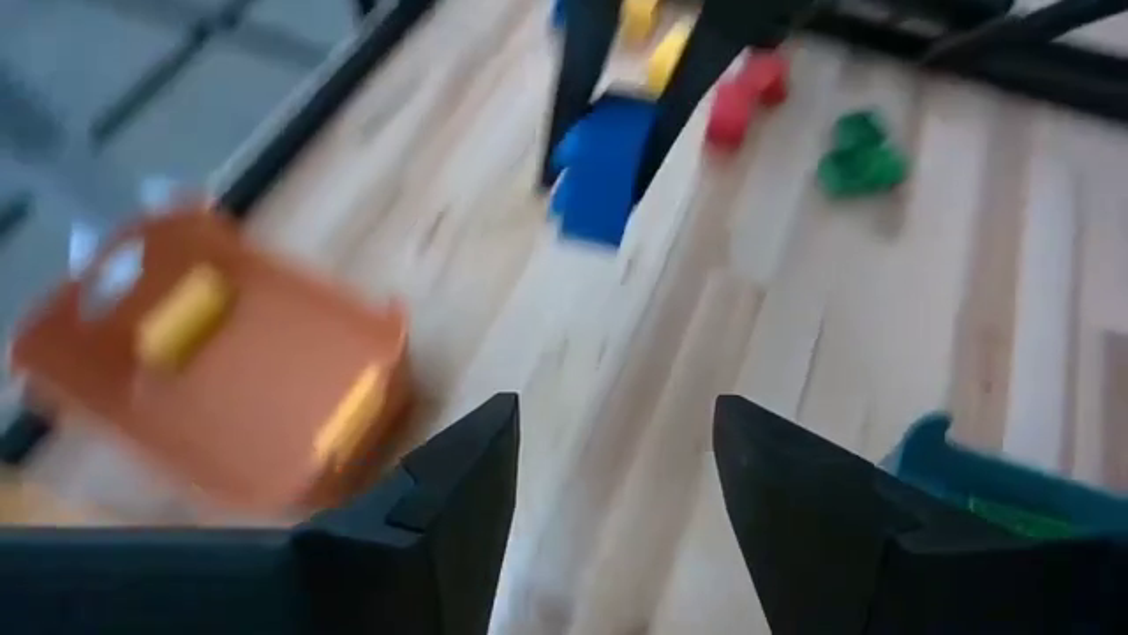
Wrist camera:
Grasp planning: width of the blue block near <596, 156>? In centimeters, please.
2.5
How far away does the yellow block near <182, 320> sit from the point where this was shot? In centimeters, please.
38.3
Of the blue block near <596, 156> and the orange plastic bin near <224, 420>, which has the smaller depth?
blue block
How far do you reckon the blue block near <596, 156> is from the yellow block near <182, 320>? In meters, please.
0.349
